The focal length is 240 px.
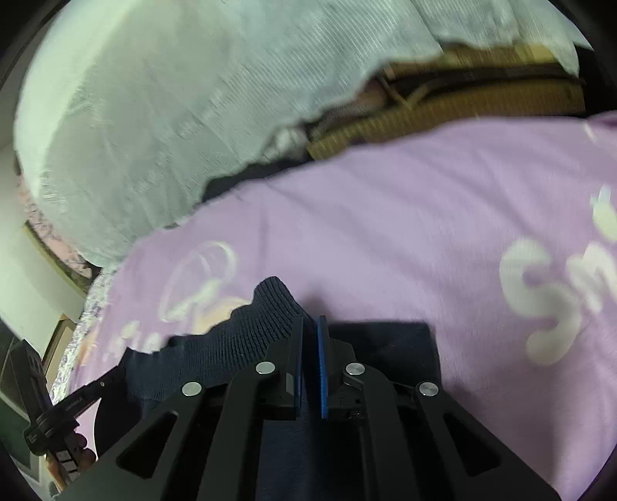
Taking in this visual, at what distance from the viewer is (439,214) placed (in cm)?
14.5

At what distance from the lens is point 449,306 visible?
0.12 metres

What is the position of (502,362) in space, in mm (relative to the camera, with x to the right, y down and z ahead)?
(98, 51, 82)

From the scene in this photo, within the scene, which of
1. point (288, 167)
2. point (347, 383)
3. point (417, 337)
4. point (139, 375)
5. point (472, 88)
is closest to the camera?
point (347, 383)

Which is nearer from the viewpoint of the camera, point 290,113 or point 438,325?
point 438,325

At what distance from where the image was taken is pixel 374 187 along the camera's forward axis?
0.637 feet

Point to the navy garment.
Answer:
(239, 339)

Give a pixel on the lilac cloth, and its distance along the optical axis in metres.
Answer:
(405, 216), 0.163 metres

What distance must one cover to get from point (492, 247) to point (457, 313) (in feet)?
0.15

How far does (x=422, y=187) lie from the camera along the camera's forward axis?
163mm

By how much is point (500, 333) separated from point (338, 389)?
0.305 ft

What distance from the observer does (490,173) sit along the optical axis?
135mm

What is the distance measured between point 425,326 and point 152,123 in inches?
24.27

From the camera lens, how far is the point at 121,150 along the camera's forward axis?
16.57 inches

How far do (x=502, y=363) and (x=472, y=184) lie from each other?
12.3cm

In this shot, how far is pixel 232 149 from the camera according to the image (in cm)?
44.1

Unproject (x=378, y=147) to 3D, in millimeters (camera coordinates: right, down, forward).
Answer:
(75, -125, 230)

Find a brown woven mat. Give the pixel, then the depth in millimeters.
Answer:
[463, 100], 273 millimeters

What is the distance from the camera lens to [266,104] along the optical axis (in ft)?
1.17

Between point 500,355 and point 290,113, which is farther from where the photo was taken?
point 290,113
